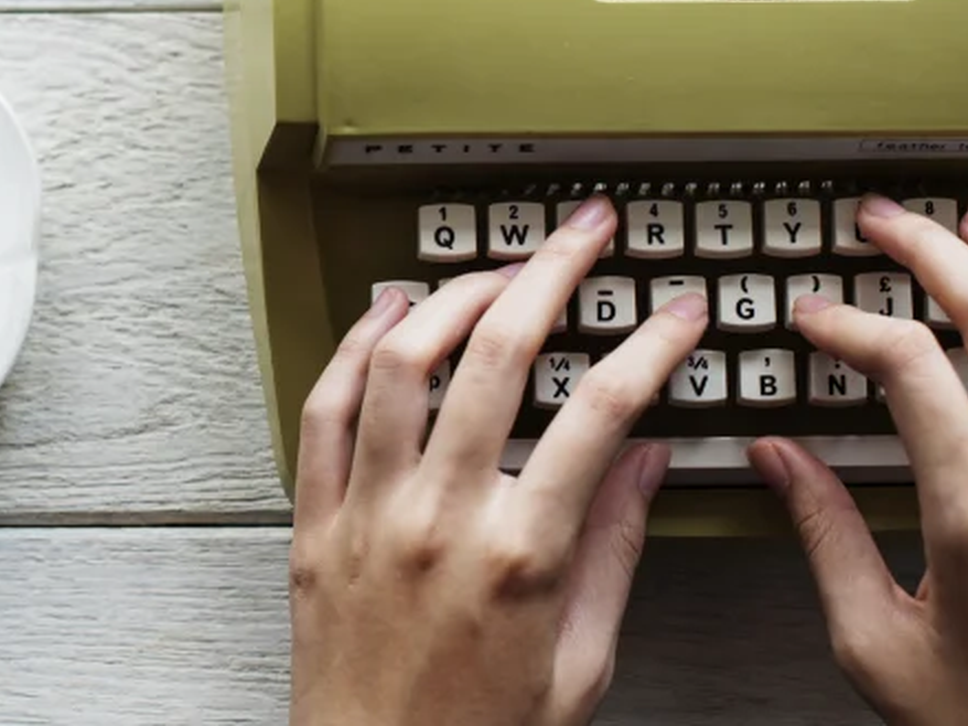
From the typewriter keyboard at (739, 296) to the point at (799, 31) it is 2.8 inches.
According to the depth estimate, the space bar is 26.0 inches from the camera.
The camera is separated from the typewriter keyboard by 25.5 inches.
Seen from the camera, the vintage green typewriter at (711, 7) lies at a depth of 24.8 inches.
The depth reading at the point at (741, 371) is 25.7 inches.
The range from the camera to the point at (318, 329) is 26.3 inches.
